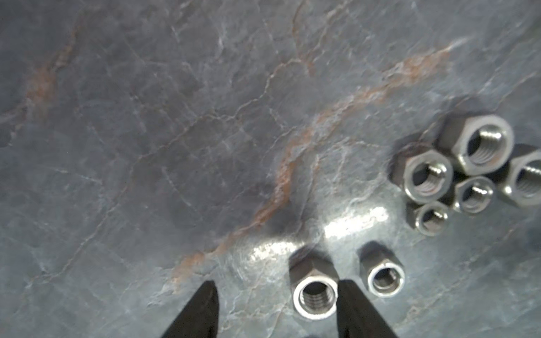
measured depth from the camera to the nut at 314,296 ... 13 centimetres
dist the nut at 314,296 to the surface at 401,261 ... 5 centimetres
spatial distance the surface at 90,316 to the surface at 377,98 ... 18 centimetres
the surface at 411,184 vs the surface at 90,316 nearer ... the surface at 411,184
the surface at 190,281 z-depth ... 13 centimetres
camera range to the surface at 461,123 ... 10 centimetres
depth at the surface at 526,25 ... 10 centimetres
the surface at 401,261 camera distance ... 12 centimetres
